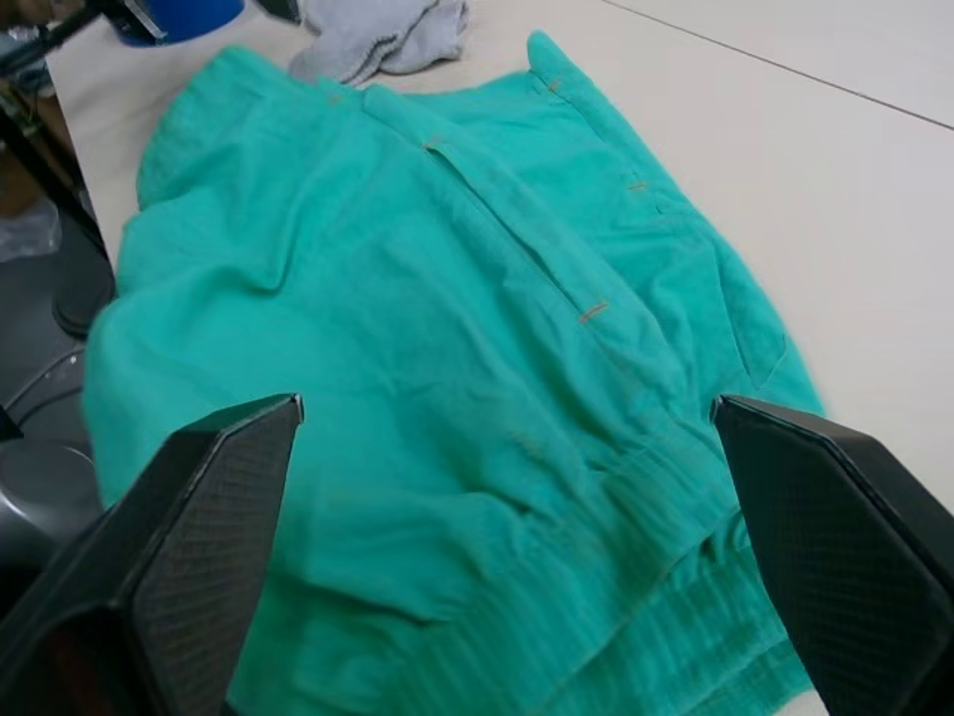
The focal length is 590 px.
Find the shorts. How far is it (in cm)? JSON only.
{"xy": [446, 375], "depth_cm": 19.4}
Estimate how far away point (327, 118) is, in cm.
31.5
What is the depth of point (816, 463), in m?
0.073
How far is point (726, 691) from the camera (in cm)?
12.8
